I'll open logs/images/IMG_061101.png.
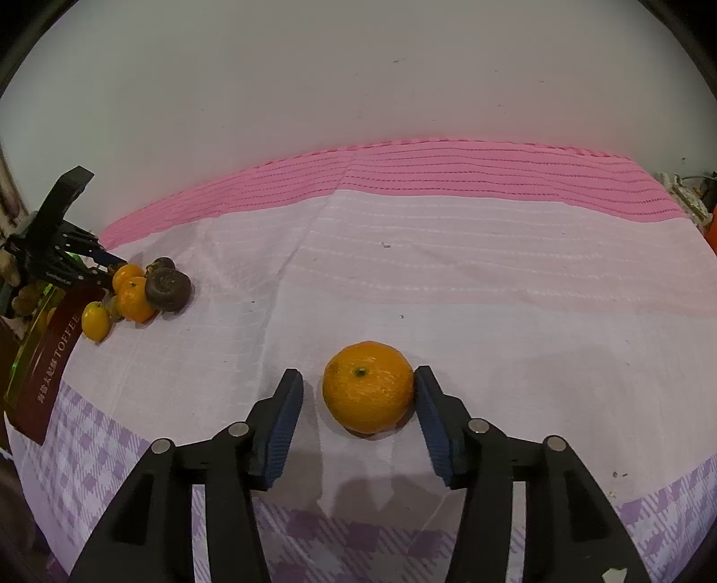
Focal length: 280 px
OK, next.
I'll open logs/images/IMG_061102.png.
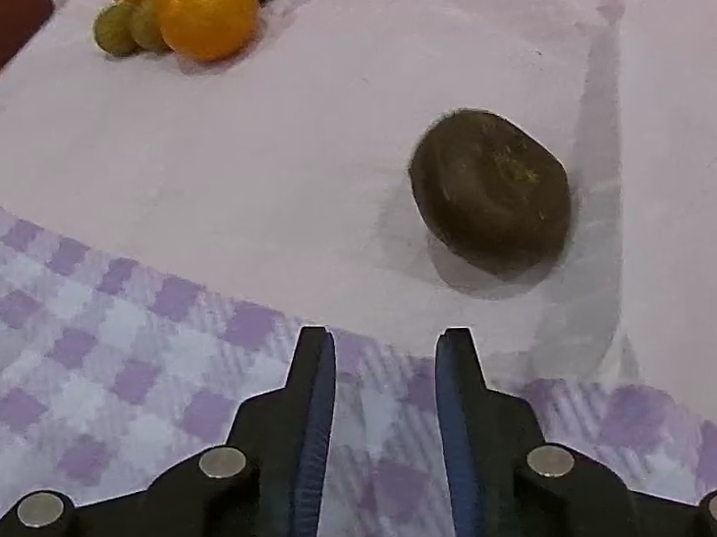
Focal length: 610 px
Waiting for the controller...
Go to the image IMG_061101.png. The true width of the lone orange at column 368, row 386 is 0.037 m.
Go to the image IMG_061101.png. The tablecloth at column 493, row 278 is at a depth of 0.159 m.
